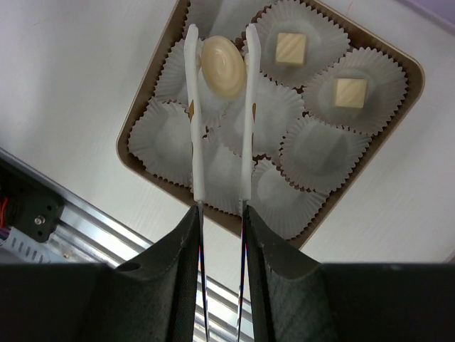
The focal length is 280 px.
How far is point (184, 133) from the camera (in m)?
0.282
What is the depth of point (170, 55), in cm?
24.0
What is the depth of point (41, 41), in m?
0.288
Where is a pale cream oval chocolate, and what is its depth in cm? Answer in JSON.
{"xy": [222, 62], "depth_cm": 15.0}
